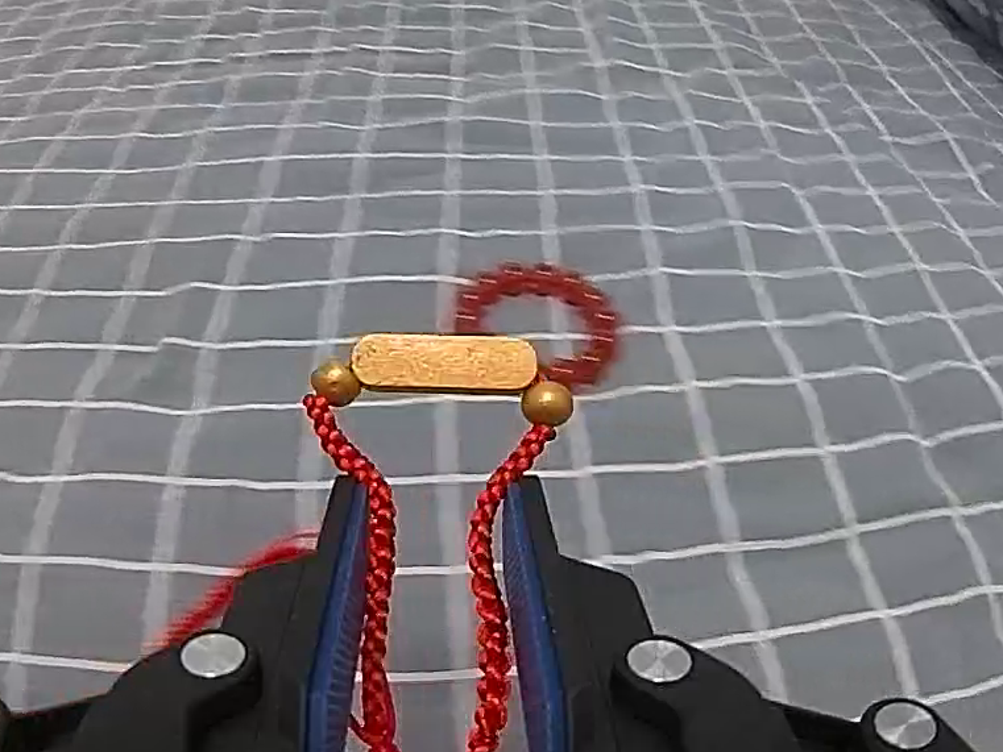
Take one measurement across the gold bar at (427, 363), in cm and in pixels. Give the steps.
Actual size ≈ 3.0 cm
Endpoints: (349, 363), (538, 365)
Apparent size = sqrt((538 - 349)^2 + (365 - 363)^2) = 189 px
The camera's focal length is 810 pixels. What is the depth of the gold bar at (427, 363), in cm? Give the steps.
Depth = focal length * actual size / apparent size = 810 * 3.0 / 189 = 12.9 cm
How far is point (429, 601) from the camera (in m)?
0.251
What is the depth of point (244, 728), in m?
0.068
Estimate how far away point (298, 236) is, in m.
0.395
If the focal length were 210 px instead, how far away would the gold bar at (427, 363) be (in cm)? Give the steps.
Depth = focal length * actual size / apparent size = 210 * 3.0 / 189 = 3.3 cm
